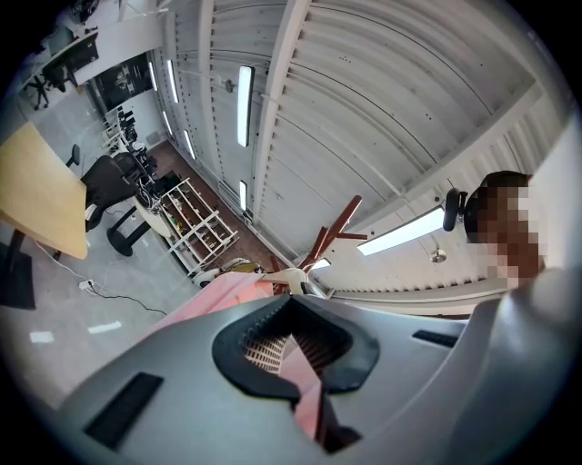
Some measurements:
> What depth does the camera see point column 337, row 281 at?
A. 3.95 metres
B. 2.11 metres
A. 3.95 metres
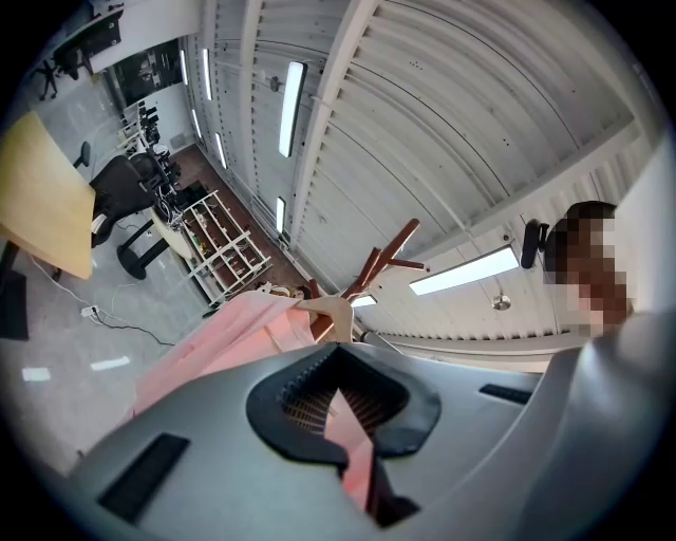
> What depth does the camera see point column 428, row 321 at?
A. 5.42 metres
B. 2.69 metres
B. 2.69 metres
